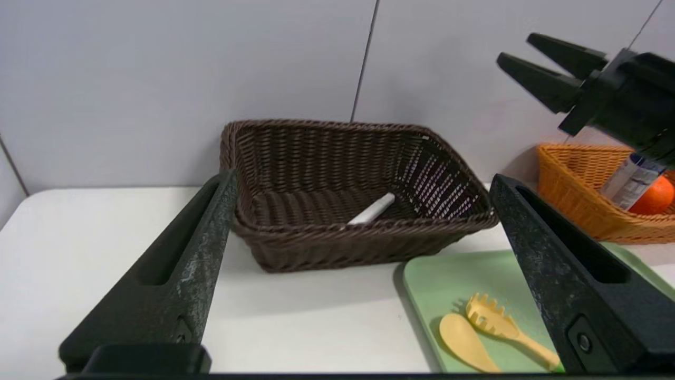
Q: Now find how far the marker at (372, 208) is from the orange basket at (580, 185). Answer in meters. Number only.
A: 0.309
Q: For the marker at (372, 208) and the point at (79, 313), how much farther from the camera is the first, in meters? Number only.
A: 0.143
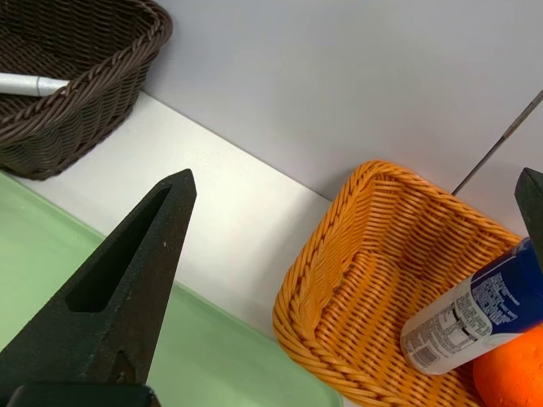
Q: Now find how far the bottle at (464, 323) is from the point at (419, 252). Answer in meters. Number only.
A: 0.118
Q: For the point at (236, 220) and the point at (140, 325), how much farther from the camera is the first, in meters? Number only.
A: 0.322
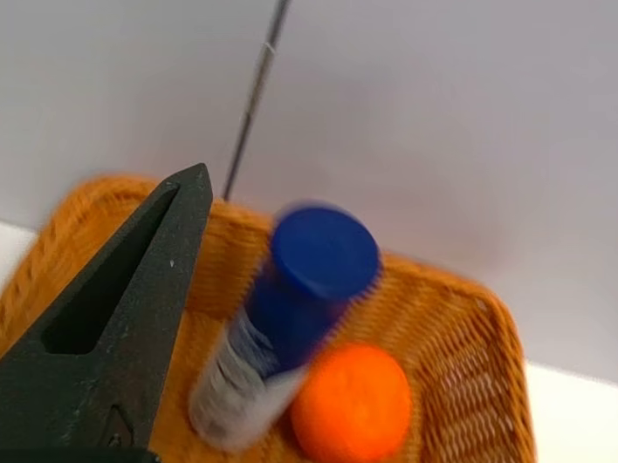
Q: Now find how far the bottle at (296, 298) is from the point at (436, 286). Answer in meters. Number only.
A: 0.182
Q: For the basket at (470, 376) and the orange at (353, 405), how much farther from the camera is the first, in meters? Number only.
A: 0.064
